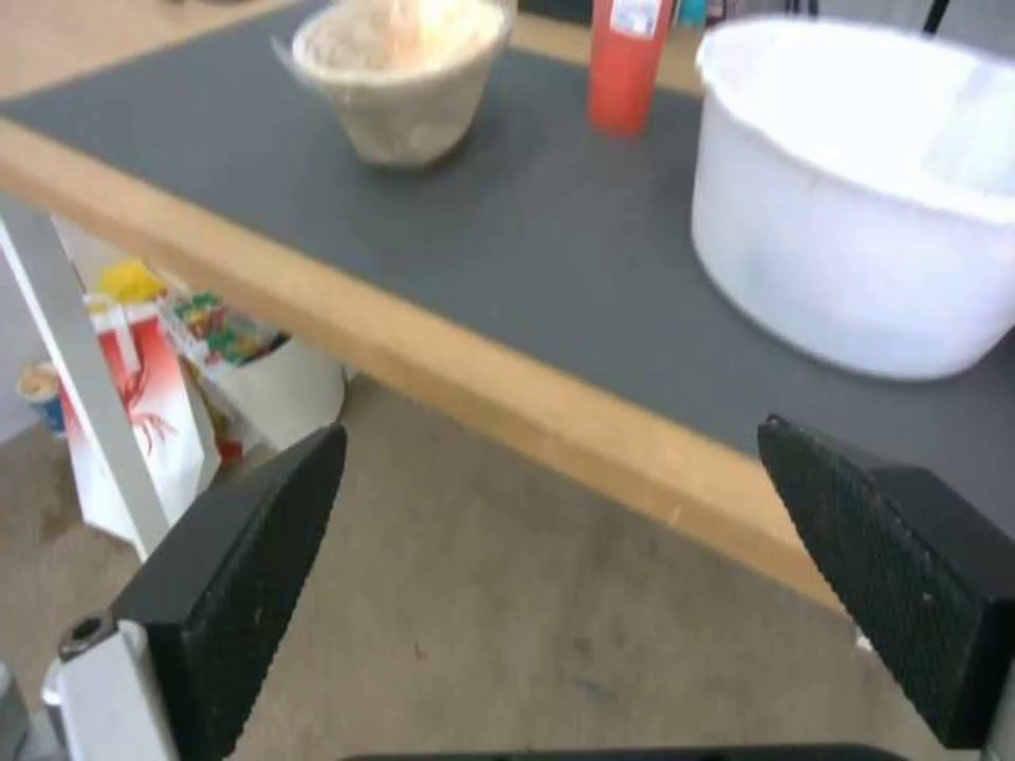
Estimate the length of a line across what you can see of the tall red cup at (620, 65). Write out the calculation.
Physical size ≈ 5.8 cm
Opposite edges: (590, 64), (656, 68)
Size in the image = sqrt((656 - 590)^2 + (68 - 64)^2) = 66 px
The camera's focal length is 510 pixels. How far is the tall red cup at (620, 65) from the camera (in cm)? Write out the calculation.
Distance from the camera = focal length * physical size / size in the image = 510 * 5.8 / 66 = 44.8 cm
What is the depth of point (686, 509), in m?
0.25
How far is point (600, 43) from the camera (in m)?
0.44
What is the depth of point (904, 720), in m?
1.03
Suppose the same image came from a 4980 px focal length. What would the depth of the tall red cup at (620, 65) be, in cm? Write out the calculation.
Distance from the camera = focal length * physical size / size in the image = 4980 * 5.8 / 66 = 437.6 cm
